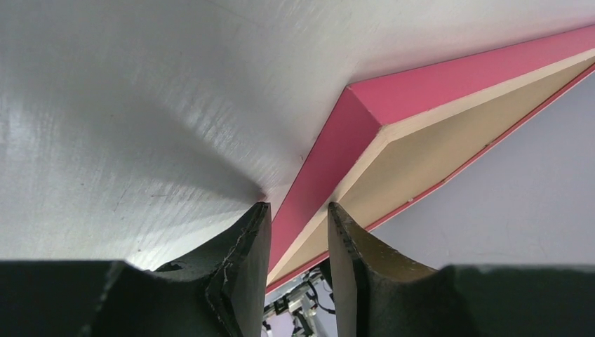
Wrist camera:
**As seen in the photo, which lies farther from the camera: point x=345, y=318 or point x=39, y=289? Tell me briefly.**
Between point x=345, y=318 and point x=39, y=289, the more distant from the lens is point x=345, y=318.

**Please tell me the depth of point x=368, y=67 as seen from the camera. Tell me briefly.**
The estimated depth of point x=368, y=67 from the camera is 9.7 centimetres.

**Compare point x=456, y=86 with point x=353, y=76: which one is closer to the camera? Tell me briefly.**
Weighing point x=456, y=86 against point x=353, y=76 for camera distance, the nearer is point x=353, y=76.

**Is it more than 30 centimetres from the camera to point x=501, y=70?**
No.

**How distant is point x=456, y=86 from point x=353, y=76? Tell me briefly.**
The actual distance between point x=353, y=76 and point x=456, y=86 is close to 4.9 centimetres.

